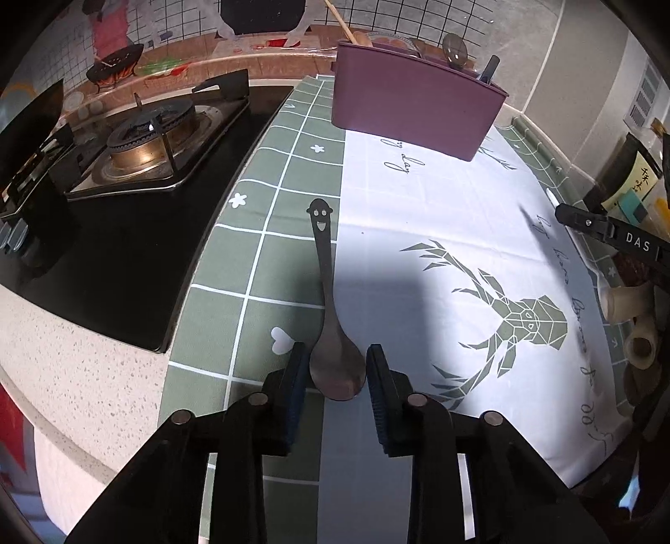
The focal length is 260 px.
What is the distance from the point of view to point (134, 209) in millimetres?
163

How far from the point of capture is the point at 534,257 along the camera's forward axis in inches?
7.56

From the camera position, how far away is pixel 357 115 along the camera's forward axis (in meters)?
0.242

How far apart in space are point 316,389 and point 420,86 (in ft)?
0.921

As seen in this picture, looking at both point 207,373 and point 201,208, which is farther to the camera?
point 201,208

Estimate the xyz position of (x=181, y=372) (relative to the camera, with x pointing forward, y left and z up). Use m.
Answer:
(0.112, 0.081, -0.047)

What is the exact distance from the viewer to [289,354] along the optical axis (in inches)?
5.09

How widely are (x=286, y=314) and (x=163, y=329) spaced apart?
0.074m

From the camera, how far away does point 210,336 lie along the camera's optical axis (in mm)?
126

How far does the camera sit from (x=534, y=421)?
0.116 meters

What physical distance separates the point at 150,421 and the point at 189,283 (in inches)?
3.44

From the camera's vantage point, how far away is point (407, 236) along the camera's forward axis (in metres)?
0.180

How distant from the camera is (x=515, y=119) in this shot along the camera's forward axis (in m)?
0.358

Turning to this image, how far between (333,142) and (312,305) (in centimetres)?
18.3

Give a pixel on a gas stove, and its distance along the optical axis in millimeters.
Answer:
(143, 142), 176 millimeters

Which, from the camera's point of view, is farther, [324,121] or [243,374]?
[324,121]

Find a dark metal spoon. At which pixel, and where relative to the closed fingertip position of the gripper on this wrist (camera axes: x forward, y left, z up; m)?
[329,310], offset (0.014, 0.004, 0.020)

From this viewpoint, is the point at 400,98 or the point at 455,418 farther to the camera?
the point at 400,98

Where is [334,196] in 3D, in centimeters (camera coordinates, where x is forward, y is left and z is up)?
(19.3, 0.1, 6.8)
